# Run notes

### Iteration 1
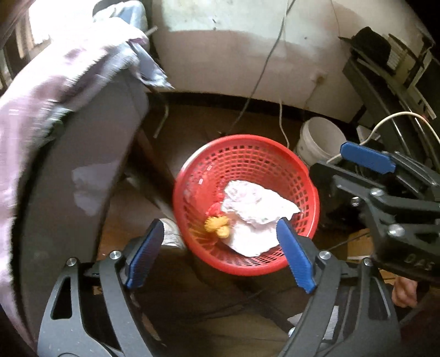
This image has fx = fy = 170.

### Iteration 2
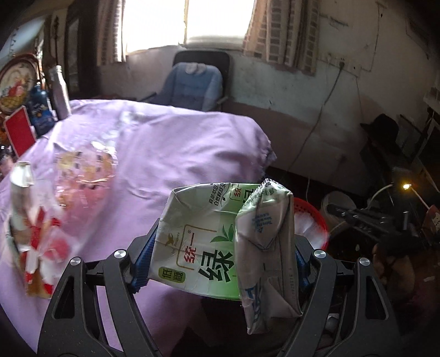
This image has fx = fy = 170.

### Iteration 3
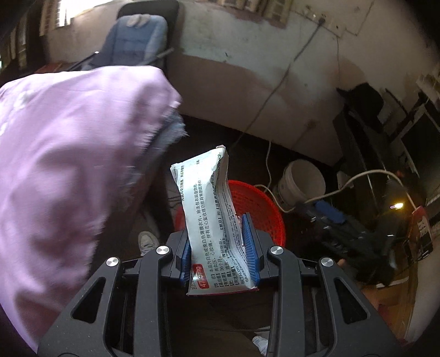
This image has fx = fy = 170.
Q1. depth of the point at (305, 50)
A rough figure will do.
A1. 58 cm.

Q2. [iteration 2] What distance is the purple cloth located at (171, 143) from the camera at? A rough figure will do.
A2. 27 cm.

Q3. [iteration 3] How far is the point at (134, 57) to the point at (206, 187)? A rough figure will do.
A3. 92 cm.

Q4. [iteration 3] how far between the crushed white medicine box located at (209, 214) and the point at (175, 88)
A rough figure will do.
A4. 105 cm.

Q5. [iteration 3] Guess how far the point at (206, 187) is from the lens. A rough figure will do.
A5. 10 cm.

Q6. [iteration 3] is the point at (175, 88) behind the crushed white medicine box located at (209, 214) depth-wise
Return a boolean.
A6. True

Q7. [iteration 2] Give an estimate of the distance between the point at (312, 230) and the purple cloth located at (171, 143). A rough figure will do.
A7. 44 cm.

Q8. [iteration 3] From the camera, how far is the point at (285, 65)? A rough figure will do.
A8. 68 cm.

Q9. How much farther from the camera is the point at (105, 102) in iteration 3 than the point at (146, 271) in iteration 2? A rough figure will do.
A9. 4 cm.

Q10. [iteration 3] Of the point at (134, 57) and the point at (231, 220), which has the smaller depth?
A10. The point at (231, 220).

